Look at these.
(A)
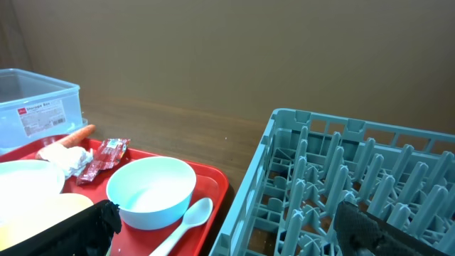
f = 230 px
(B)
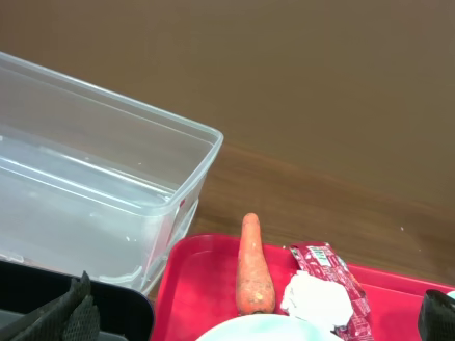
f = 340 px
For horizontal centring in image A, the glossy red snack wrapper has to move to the right.
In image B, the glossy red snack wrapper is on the right.
